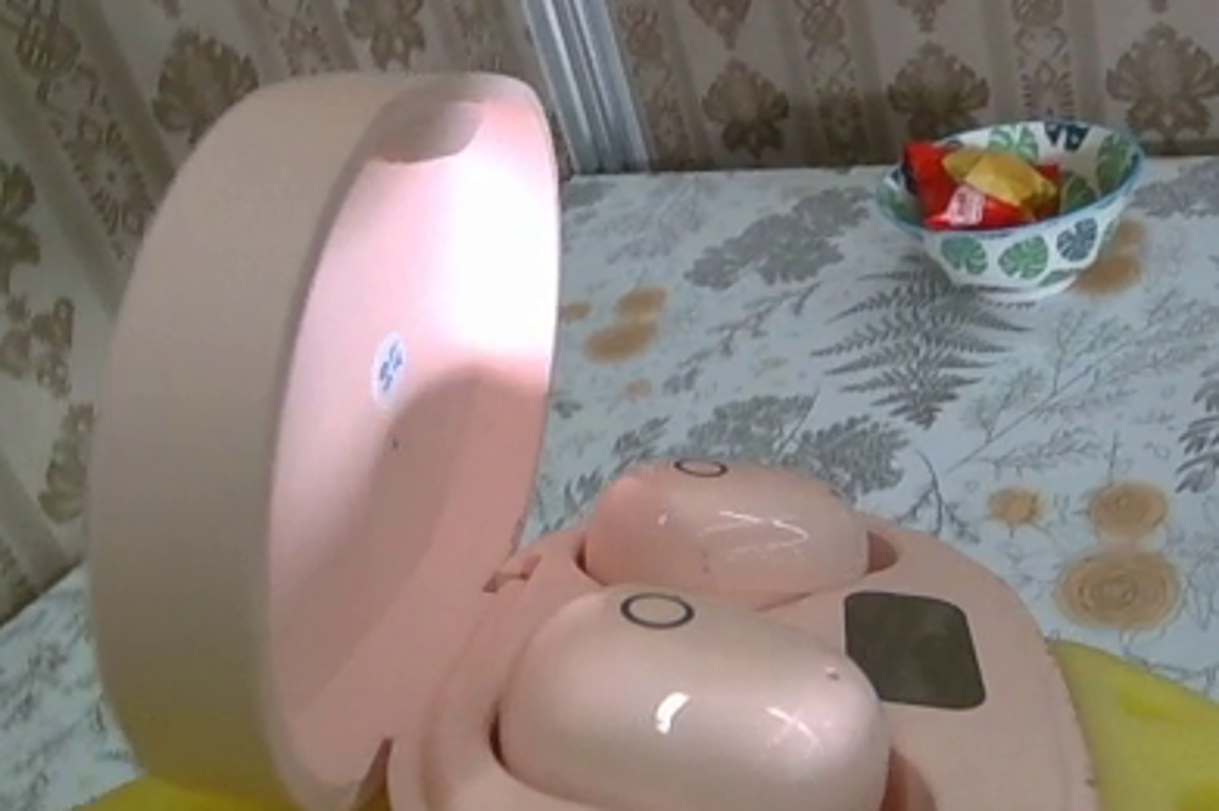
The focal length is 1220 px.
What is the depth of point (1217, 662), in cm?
35.4
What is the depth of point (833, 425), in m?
0.513
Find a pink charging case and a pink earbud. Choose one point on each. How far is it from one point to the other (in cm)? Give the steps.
Pink charging case: at (322, 419), depth ≈ 6.6 cm
Pink earbud: at (681, 709), depth ≈ 6.0 cm
Difference in the image plane ≈ 2.4 cm
Depth difference = 6.6 − 6.0 = 0.6 cm
Straight-line distance = √(difference in the image plane² + depth difference²) = √(2.4² + 0.6²) = 2.5 cm
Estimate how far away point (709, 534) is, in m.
0.084
